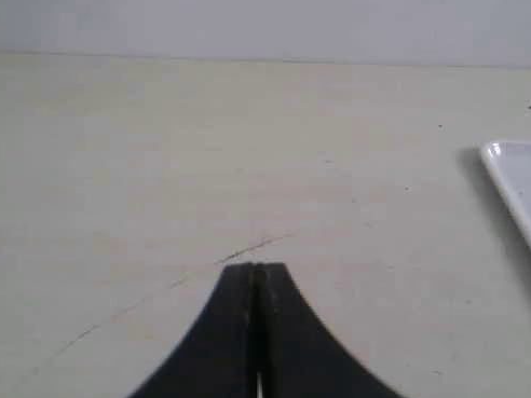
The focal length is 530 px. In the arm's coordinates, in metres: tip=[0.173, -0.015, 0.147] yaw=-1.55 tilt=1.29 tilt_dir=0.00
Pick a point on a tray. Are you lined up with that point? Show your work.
Tray: pixel (528, 217)
Spot straight below the gripper: below the picture
Gap right in the picture: about 0.238 m
Gap up in the picture: about 0.238 m
Picture right, in the arm's axes = (cos(yaw), sin(yaw)) = (cos(-1.55), sin(-1.55)) = (0.021, -1.000)
Picture up, in the arm's axes = (-sin(yaw), cos(yaw)) = (1.000, 0.021)
Move = gap right * picture right + gap up * picture up = 0.238 * (0.021, -1.000) + 0.238 * (1.000, 0.021) = (0.243, -0.233) m
Target = tip + move = (0.173, -0.015) + (0.243, -0.233) = (0.416, -0.248) m
Distance to move = sqrt(0.243^2 + (-0.233)^2) = 0.337 m
Lined up (within 0.02 m)? 0.337 >= 0.02, so no
